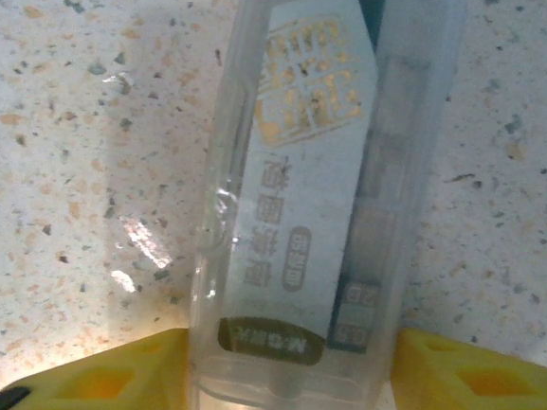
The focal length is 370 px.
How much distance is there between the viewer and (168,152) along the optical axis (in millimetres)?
92

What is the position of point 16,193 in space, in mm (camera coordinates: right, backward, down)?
(-65, -95, -3)

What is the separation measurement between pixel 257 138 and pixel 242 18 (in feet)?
0.107

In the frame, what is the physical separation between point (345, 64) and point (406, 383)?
6.9cm

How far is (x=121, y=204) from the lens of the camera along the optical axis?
0.309 ft

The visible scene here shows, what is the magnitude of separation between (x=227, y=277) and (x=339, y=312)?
26mm

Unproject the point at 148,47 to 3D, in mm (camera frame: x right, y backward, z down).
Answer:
(-30, -90, -38)

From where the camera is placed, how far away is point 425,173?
0.089 m

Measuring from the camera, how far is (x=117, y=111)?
0.302 ft

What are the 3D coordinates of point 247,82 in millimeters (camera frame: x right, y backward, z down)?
(-6, -84, -28)

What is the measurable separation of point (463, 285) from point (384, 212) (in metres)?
0.030

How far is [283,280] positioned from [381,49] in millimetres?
54

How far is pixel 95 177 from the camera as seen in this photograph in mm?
94

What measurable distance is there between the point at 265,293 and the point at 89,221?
50 mm

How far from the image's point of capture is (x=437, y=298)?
0.299 feet

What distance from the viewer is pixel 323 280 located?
3.15 inches

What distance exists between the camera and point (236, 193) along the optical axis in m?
0.081

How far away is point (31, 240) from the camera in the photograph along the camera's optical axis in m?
0.096
